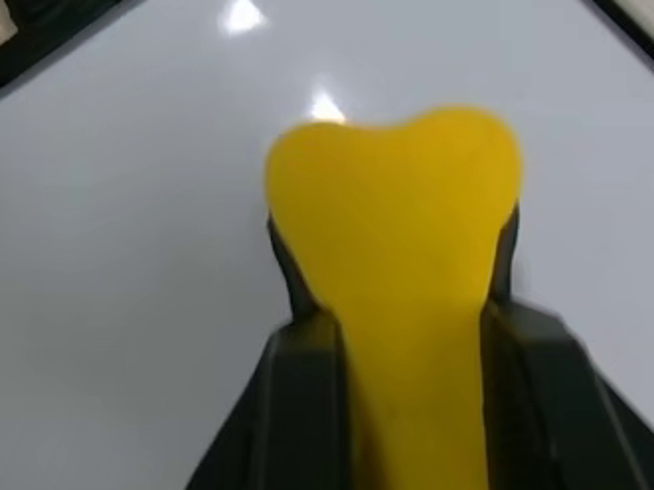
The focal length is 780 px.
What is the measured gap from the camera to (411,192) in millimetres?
104

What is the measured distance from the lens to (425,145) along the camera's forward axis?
0.357 ft

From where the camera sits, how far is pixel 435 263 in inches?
3.94

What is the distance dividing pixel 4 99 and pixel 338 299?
8.1cm

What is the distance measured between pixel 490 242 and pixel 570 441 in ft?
0.130

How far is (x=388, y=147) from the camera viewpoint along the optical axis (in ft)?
0.358

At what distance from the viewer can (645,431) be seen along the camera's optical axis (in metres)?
0.072

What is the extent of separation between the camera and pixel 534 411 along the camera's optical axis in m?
0.071

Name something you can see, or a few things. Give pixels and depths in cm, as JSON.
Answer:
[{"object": "eraser", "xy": [396, 232], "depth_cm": 10.2}]

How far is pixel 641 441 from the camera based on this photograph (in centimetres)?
7.1

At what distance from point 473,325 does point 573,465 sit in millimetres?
33

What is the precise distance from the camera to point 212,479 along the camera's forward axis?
70mm

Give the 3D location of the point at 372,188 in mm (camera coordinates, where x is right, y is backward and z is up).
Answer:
(6, -105, 8)

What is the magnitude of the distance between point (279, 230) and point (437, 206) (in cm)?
2.1

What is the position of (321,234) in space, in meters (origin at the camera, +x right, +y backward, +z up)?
(-0.001, -0.102, 0.001)
